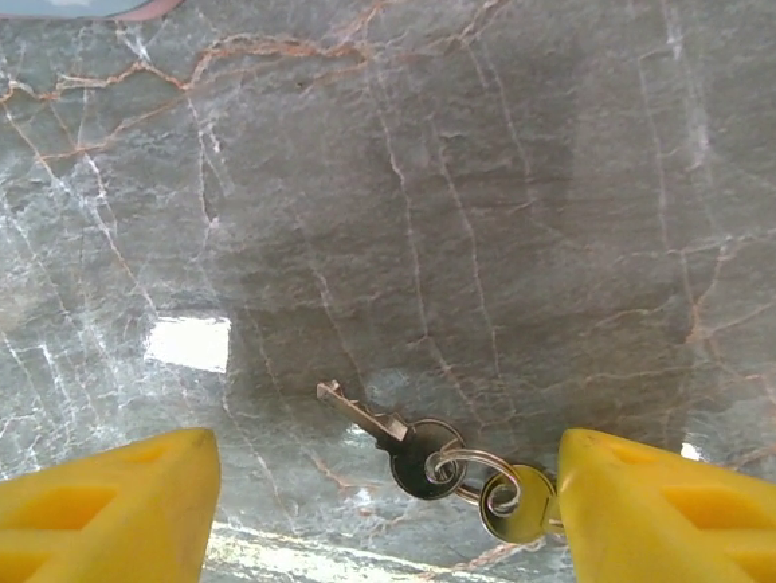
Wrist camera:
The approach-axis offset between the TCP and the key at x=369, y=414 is 6 millimetres.
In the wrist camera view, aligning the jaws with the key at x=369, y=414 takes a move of 3 millimetres to the left and 4 millimetres up.
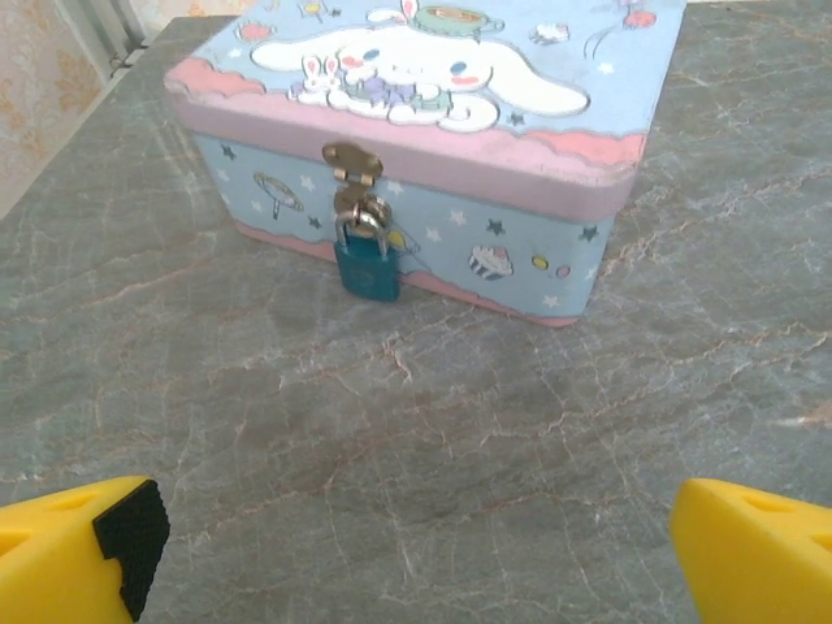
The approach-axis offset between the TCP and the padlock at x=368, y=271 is 120 millimetres.
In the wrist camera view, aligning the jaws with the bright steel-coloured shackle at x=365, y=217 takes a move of 19 millimetres to the left and 23 millimetres up.
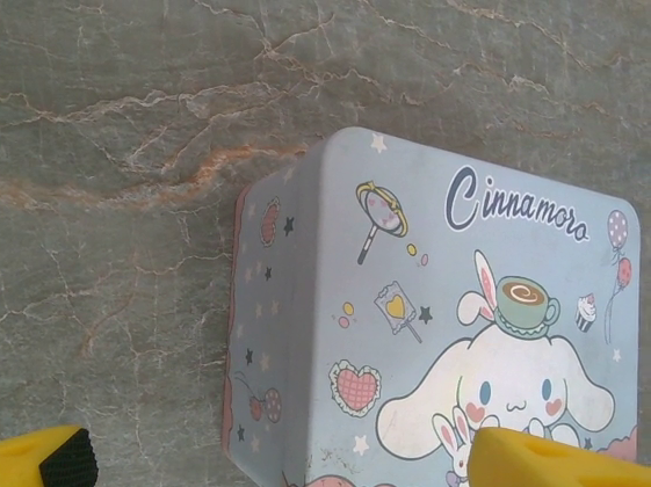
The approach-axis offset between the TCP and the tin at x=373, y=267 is 57 millimetres.
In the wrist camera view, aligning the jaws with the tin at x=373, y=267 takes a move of 28 millimetres to the right and 15 millimetres up.
